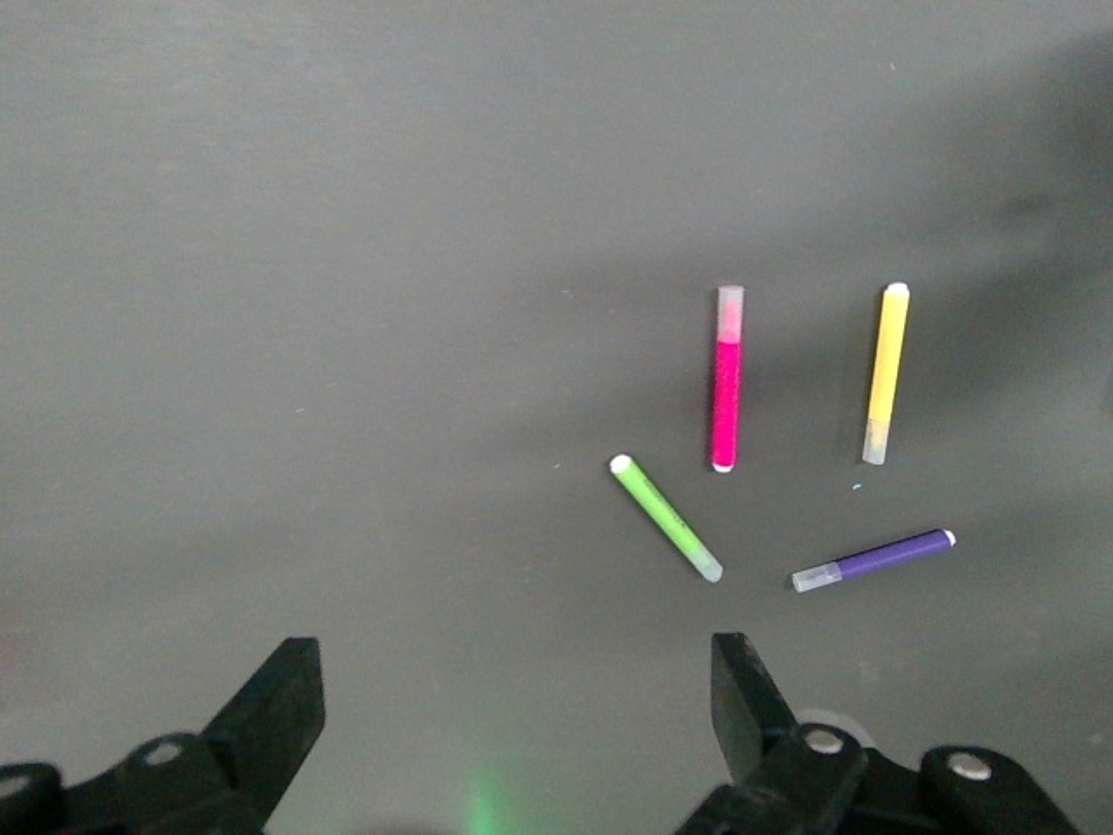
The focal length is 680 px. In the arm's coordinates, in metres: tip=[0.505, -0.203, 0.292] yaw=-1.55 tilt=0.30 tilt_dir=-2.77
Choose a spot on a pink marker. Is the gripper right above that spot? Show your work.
Pink marker: pixel (727, 348)
Spot straight below the gripper: (496, 358)
Gap right in the image ≈ 0.153 m
Gap up in the image ≈ 0.002 m
Image right, in the arm's axes = (cos(yaw), sin(yaw)) = (cos(-1.55), sin(-1.55)) = (0.021, -1.000)
Image up, in the arm's axes = (-sin(yaw), cos(yaw)) = (1.000, 0.021)
Move = gap right · image right + gap up · image up = 0.153 · (0.021, -1.000) + 0.002 · (1.000, 0.021) = (0.005, -0.153) m
Target = tip + move = (0.505, -0.203) + (0.005, -0.153) = (0.510, -0.356) m
Distance to move = √(0.005² + (-0.153)²) = 0.153 m
Lined up (within 0.02 m)? 0.153 ≥ 0.02, so no
